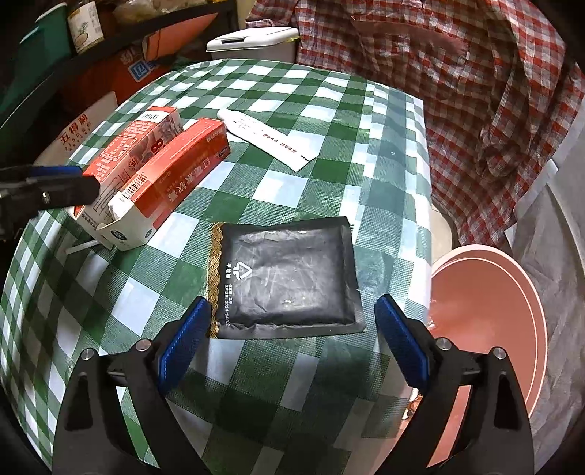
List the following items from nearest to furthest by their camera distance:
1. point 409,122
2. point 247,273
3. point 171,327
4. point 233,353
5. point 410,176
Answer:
point 171,327 → point 233,353 → point 247,273 → point 410,176 → point 409,122

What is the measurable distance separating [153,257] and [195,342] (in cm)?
7.5

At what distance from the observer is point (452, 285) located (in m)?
0.21

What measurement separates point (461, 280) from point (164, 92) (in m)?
0.49

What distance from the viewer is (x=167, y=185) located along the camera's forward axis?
133 millimetres

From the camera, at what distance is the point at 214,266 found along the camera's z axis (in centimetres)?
12.8

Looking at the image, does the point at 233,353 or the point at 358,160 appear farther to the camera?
the point at 358,160

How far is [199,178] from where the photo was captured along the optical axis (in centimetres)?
15.9

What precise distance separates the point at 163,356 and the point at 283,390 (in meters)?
0.06

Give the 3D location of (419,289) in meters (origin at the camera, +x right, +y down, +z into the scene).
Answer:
(0.076, 0.030, 0.117)

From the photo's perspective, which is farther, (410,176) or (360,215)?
(410,176)

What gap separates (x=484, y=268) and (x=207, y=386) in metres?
0.28

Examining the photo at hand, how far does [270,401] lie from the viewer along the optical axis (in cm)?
9.1

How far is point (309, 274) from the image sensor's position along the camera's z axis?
4.90 inches

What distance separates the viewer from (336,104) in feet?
0.72

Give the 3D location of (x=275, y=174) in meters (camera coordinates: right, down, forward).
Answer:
(-0.013, -0.049, 0.164)

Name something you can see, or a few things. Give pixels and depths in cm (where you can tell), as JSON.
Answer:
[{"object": "pink bin", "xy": [512, 311]}, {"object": "flat crinkled black pouch", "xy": [287, 278], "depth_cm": 12.4}]

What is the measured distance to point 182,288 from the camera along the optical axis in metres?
0.12
